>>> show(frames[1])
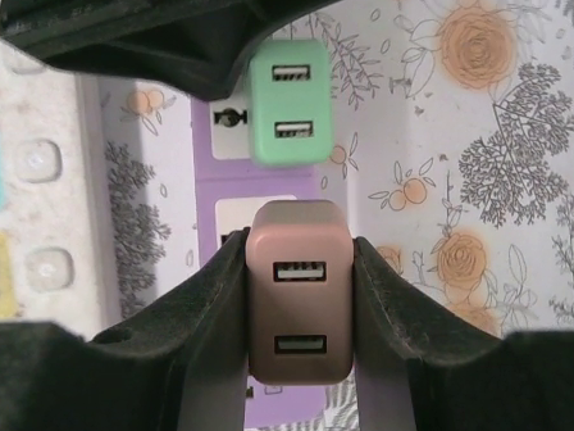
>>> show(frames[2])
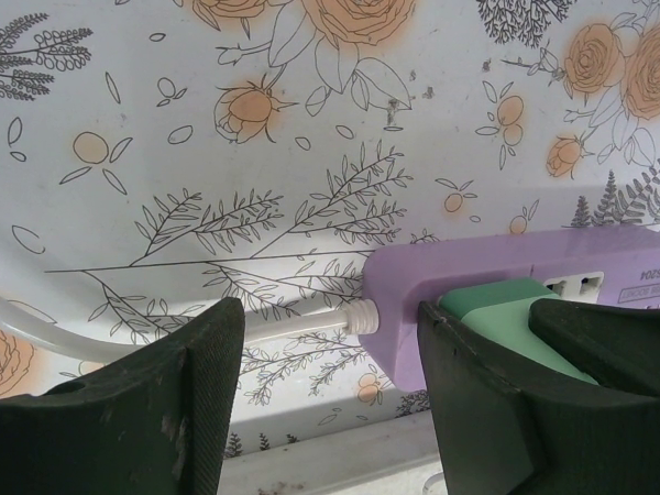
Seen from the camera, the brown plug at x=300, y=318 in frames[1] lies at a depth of 12.2 cm.
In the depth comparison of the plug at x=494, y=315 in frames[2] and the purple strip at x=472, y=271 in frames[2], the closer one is the plug.
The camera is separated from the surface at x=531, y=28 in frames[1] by 24.4 cm.
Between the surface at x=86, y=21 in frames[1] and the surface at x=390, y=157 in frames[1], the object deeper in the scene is the surface at x=390, y=157 in frames[1].
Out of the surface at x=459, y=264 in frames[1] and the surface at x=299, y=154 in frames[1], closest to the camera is the surface at x=299, y=154 in frames[1].
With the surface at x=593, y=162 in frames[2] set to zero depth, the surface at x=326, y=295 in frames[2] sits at -2.7 cm.
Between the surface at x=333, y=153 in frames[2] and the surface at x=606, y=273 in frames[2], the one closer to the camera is the surface at x=333, y=153 in frames[2].
